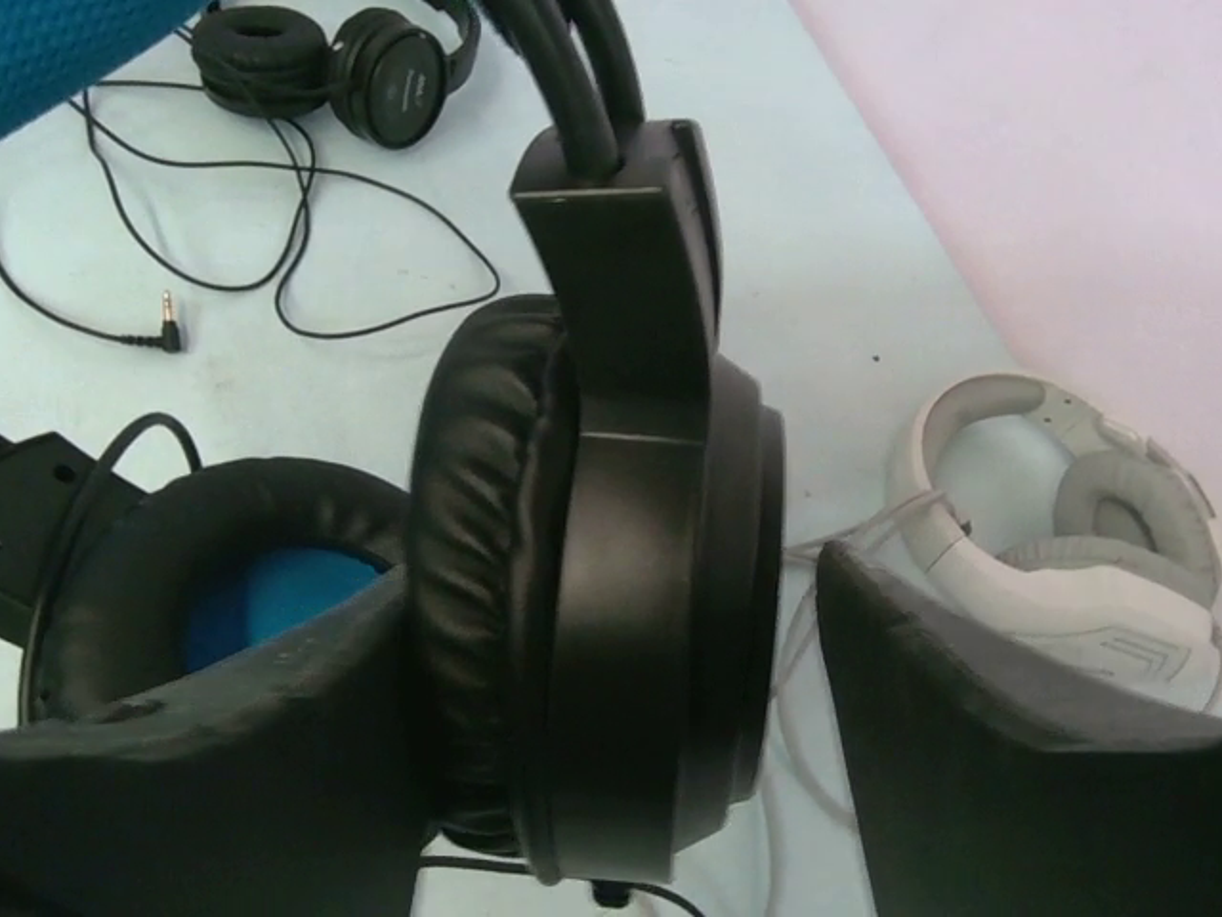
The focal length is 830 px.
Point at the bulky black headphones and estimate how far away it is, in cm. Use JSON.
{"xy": [382, 75], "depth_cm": 43.3}
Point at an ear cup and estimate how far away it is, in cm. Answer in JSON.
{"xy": [495, 447], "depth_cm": 10.9}
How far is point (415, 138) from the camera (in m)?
0.477
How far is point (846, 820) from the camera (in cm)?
39.8
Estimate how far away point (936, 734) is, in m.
0.080
